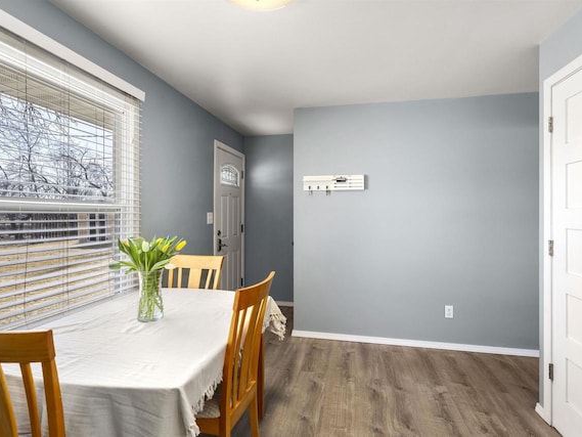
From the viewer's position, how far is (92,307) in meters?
1.88

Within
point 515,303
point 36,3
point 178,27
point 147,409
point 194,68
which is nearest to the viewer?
point 147,409

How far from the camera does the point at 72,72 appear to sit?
1.90 m

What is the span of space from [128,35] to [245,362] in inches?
82.6

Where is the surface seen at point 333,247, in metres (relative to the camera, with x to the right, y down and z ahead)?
(0.45, 0.30, 3.47)

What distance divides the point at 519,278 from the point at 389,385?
167 cm

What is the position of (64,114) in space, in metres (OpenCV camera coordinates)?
(-1.28, -0.59, 1.86)

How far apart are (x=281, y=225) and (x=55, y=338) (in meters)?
3.47

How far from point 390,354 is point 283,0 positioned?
9.56ft

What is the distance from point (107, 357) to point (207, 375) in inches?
14.8

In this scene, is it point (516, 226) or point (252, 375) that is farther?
point (516, 226)

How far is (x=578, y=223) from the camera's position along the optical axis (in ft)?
5.97

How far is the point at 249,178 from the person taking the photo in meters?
4.82

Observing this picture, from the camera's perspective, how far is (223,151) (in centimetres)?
407

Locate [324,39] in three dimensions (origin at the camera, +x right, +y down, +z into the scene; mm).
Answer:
(221, -1168, 2154)

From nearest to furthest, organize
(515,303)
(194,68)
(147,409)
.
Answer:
(147,409), (194,68), (515,303)

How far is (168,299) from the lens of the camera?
2033 mm

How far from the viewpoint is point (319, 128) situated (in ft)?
11.5

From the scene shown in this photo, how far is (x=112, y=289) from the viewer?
7.33ft

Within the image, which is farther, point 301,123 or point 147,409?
point 301,123

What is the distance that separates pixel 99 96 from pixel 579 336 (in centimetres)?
317

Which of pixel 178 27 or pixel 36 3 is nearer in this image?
pixel 36 3

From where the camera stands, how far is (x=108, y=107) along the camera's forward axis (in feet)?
7.22
